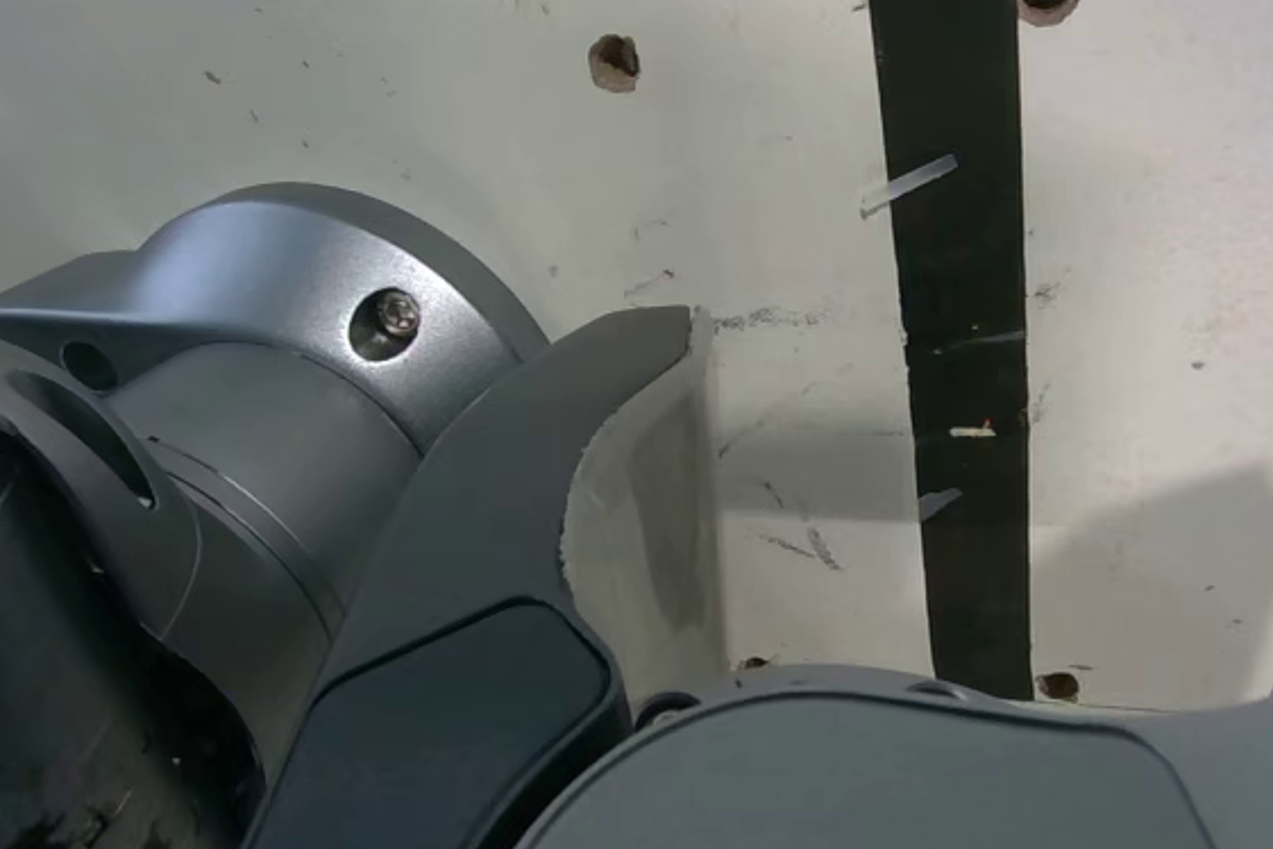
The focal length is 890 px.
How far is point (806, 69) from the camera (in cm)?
13.5
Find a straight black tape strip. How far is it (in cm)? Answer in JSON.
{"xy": [963, 312], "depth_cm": 14.9}
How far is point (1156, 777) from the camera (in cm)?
5.3
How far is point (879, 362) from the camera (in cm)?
15.8
